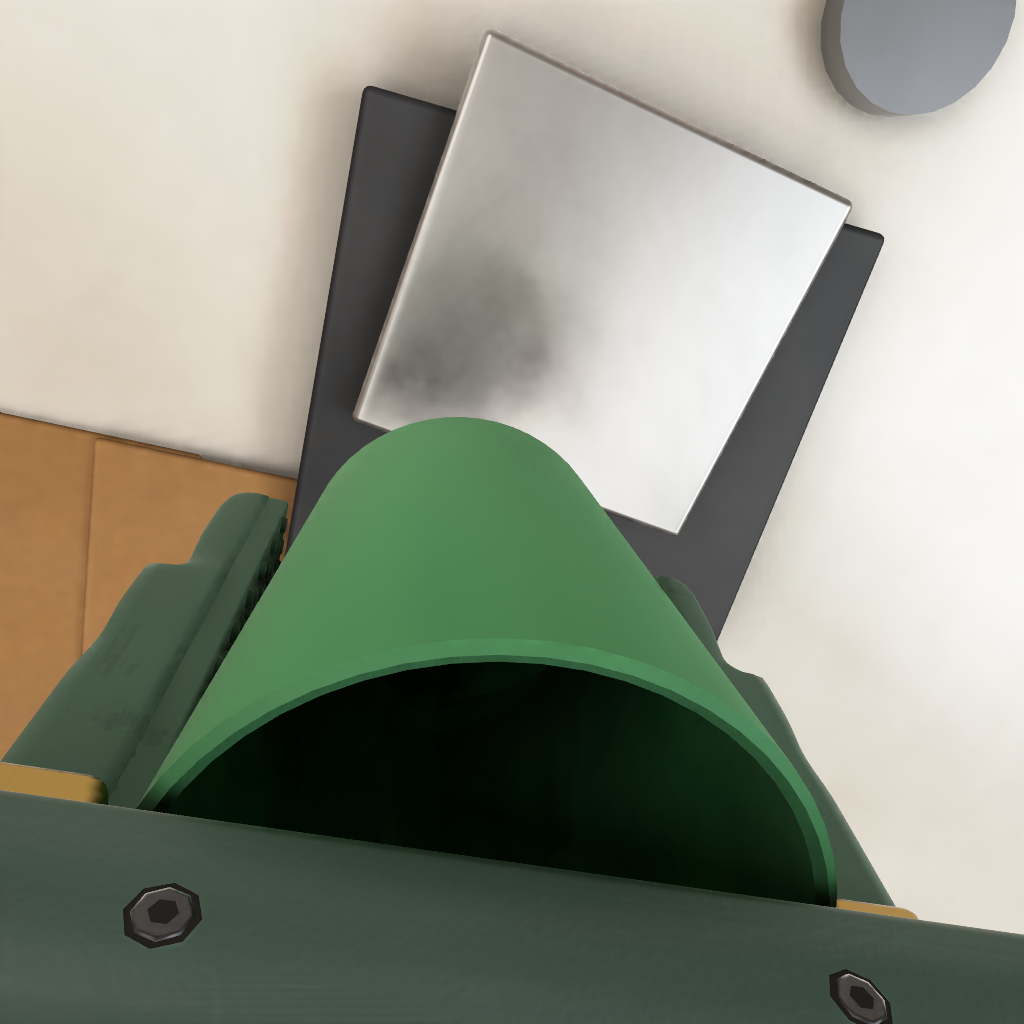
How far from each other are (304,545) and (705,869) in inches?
2.47

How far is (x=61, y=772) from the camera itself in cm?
7.3

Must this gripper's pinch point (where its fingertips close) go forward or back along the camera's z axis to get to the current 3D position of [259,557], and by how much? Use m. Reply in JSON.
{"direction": "back", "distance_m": 0.029}

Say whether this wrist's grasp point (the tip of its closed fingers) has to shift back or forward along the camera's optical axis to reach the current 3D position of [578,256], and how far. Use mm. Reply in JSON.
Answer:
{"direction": "forward", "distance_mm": 53}

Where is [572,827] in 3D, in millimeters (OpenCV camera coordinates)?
(9, 47, 122)

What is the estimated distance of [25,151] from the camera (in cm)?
21.1

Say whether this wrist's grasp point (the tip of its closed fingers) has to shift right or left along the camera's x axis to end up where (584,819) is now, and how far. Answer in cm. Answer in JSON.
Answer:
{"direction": "right", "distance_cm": 2.1}

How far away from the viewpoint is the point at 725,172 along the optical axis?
0.653ft

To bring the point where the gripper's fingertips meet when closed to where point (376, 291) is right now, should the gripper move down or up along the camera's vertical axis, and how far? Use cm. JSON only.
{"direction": "up", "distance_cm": 7.1}

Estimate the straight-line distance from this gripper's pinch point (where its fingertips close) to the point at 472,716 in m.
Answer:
0.025

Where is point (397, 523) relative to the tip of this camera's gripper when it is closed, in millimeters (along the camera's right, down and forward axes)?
(-3, -12, -61)

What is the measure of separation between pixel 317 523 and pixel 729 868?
0.218 ft

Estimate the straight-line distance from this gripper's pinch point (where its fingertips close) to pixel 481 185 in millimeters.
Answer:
103

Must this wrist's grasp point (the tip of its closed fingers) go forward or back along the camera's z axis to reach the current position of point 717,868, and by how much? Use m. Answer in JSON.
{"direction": "back", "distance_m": 0.057}

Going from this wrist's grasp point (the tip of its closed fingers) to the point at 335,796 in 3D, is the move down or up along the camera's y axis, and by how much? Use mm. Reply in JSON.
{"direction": "down", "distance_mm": 30}

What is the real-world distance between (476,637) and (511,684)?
0.099 m

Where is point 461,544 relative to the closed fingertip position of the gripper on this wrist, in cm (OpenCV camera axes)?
(0.5, -1.0, -7.0)

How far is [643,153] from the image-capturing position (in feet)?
0.643

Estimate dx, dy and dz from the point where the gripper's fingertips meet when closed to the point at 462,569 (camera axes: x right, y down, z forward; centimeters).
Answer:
(0.5, -0.8, -7.7)

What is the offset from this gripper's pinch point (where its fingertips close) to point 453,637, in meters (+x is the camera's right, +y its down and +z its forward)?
(0.006, -0.004, -0.090)
